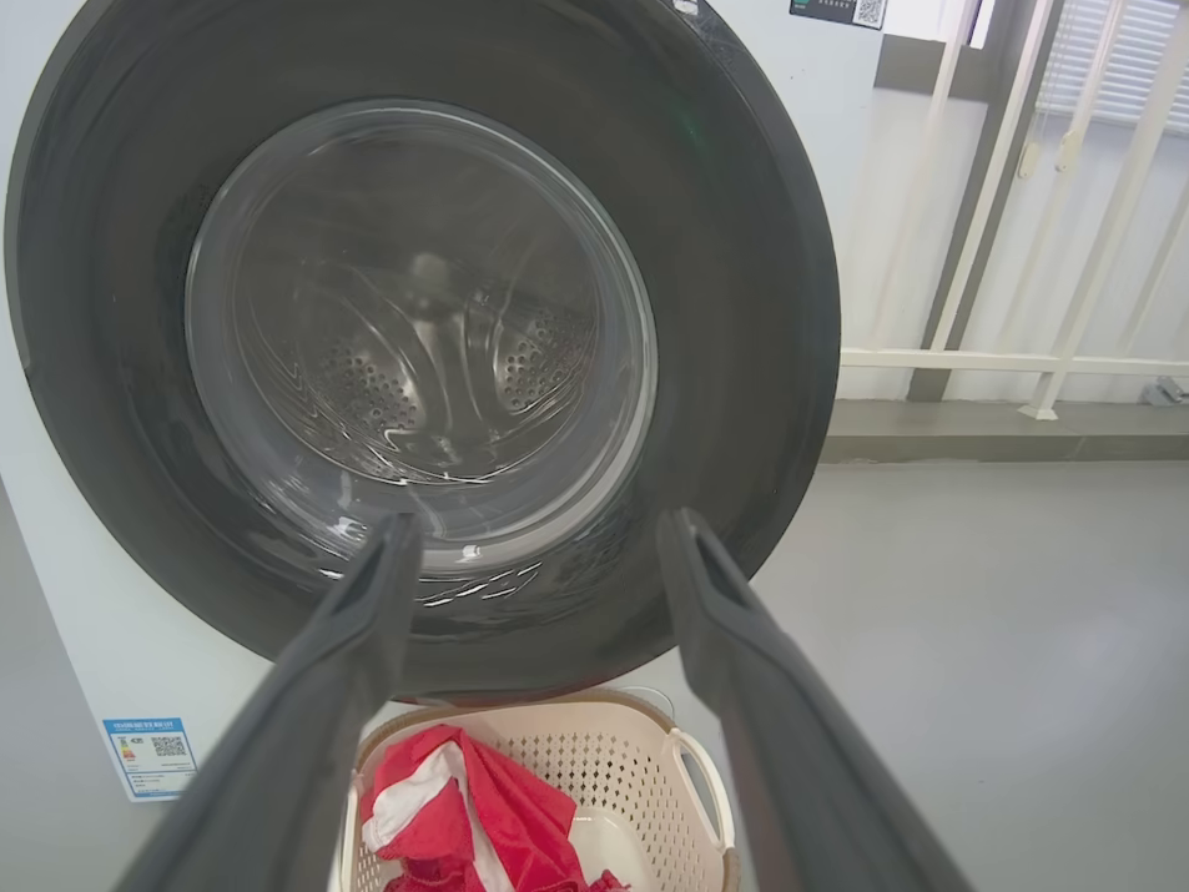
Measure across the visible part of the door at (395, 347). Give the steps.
True size ≈ 46.8 cm
Edges: (18, 347), (839, 347)
Size in pixels = 839 - 18 = 821 px
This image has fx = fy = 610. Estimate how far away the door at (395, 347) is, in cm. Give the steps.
Distance from the camera = focal length * true size / size in pixels = 610 * 46.8 / 821 = 34.8 cm
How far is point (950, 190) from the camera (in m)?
1.348
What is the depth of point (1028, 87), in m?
1.206
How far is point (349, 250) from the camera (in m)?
0.405
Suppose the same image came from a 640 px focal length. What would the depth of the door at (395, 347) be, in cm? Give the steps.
Distance from the camera = focal length * true size / size in pixels = 640 * 46.8 / 821 = 36.5 cm
